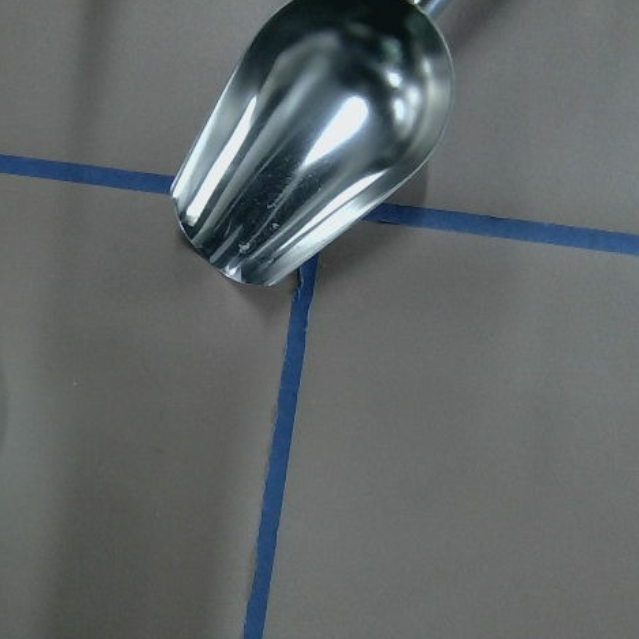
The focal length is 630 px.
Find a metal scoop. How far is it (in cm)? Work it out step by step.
Position in the image: (333, 108)
Edges: (237, 66), (410, 174)
Span in pixels = sqrt((410 - 237)**2 + (174 - 66)**2) = 204 px
Physical span ~ 9.4 cm
Distance = focal length * physical span / span in pixels = 630 * 9.4 / 204 = 29.0 cm
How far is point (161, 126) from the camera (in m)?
0.331
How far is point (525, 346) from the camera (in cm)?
31.1
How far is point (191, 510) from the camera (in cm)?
32.5
